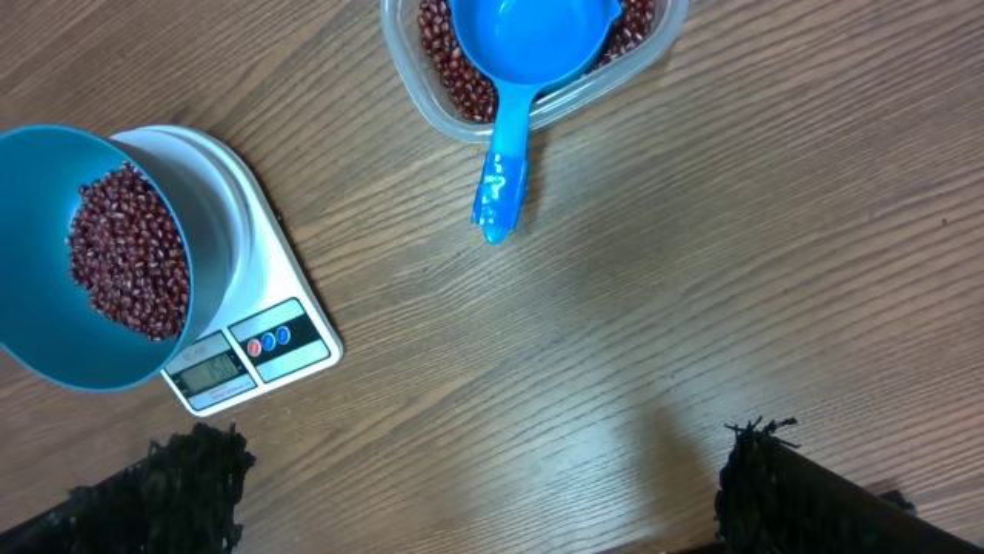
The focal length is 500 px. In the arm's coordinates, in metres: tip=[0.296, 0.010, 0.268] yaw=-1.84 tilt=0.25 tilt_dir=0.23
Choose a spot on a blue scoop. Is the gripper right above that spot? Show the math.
Blue scoop: at (531, 40)
Where the gripper would land: (535, 243)
Gap right in the image ≈ -0.005 m
Gap up in the image ≈ 0.128 m
Image right, in the arm's axes = (cos(yaw), sin(yaw)) = (cos(-1.84), sin(-1.84)) = (-0.266, -0.964)
Image up, in the arm's axes = (-sin(yaw), cos(yaw)) = (0.964, -0.266)
Move = gap right × image right + gap up × image up = -0.005 × (-0.266, -0.964) + 0.128 × (0.964, -0.266) = (0.125, -0.029) m
Goal = tip + move = (0.296, 0.010) + (0.125, -0.029) = (0.421, -0.019) m
Distance to move = √(0.125² + (-0.029)²) = 0.128 m
Lined up (within 0.02 m)? 0.128 ≥ 0.02, so no
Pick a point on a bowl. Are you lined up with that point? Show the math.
Bowl: at (83, 351)
Where the gripper would land: (535, 243)
Gap right in the image ≈ -0.310 m
Gap up in the image ≈ -0.074 m
Image right, in the arm's axes = (cos(yaw), sin(yaw)) = (cos(-1.84), sin(-1.84)) = (-0.266, -0.964)
Image up, in the arm's axes = (-sin(yaw), cos(yaw)) = (0.964, -0.266)
Move = gap right × image right + gap up × image up = -0.310 × (-0.266, -0.964) + (-0.074) × (0.964, -0.266) = (0.011, 0.319) m
Goal = tip + move = (0.296, 0.010) + (0.011, 0.319) = (0.307, 0.329) m
Distance to move = √(0.011² + 0.319²) = 0.319 m
Lined up (within 0.02 m)? 0.319 ≥ 0.02, so no
